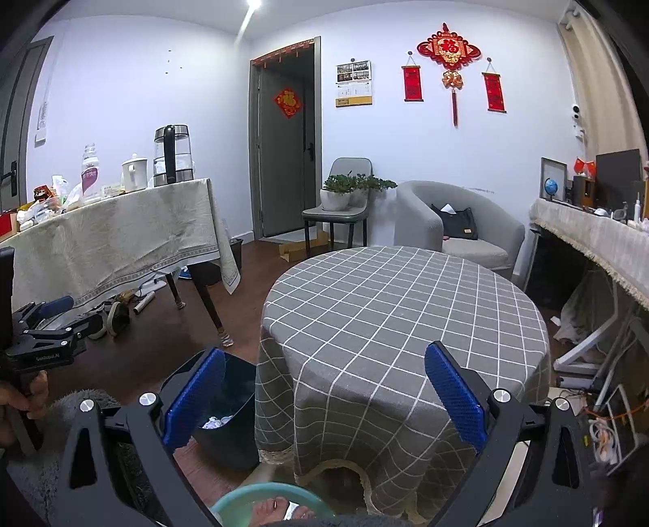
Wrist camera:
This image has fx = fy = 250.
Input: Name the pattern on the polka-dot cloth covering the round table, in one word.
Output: Grid
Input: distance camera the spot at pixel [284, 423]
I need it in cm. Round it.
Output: 37
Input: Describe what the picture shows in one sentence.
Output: A white-walled room holds a round table under a gray grid-patterned cloth, with a gray armchair, a potted plant on a chair, cloth-covered side tables and red hanging decorations on the wall.
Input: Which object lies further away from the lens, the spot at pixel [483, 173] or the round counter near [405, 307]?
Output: spot at pixel [483, 173]
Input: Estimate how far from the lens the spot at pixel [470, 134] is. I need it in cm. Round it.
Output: 133
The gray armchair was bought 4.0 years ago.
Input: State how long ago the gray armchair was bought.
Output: 4.0 years ago
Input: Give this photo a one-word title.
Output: Room
